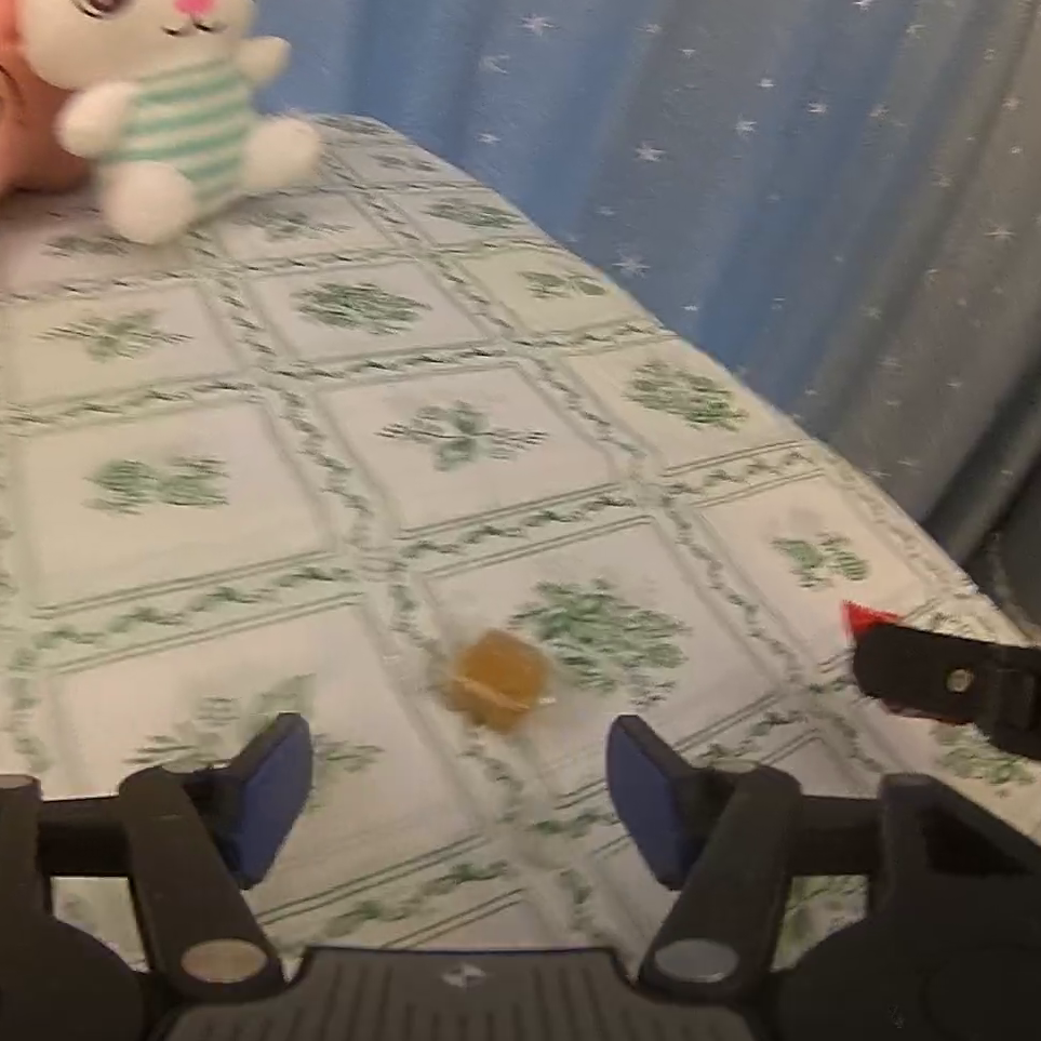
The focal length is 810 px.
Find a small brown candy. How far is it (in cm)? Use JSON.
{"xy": [496, 678], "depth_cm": 19.3}
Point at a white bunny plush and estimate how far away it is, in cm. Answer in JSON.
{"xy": [136, 4], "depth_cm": 25.7}
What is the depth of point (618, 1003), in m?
0.06
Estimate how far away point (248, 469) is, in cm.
23.6
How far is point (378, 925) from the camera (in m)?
0.15
